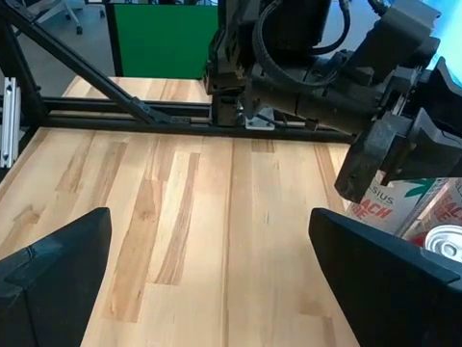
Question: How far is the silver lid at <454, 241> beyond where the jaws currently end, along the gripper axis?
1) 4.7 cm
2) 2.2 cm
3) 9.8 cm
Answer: 3)

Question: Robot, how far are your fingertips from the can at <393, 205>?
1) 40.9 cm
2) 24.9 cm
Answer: 2)

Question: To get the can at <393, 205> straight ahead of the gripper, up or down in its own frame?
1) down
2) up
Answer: 1)

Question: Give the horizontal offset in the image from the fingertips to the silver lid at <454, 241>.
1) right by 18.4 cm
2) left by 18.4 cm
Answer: 1)

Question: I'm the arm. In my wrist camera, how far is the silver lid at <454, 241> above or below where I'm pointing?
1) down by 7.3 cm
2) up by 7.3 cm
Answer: 1)

